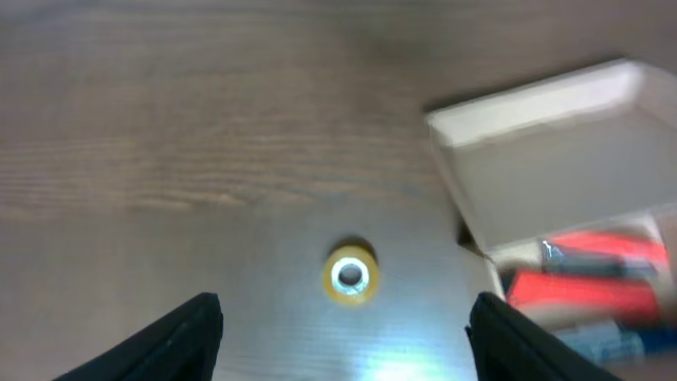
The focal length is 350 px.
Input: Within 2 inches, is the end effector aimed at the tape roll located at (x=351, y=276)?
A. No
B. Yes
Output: A
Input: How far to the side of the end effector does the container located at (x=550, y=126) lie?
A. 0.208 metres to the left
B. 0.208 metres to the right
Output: B
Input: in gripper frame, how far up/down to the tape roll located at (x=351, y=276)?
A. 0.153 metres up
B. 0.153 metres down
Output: B
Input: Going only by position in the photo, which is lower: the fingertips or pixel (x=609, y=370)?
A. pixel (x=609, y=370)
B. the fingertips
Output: A
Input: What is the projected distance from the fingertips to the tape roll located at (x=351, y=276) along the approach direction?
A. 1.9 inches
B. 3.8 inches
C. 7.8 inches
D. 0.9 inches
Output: C
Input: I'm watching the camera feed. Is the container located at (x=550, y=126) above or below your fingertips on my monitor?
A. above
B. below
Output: A
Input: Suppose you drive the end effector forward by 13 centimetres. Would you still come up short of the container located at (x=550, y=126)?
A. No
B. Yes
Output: B
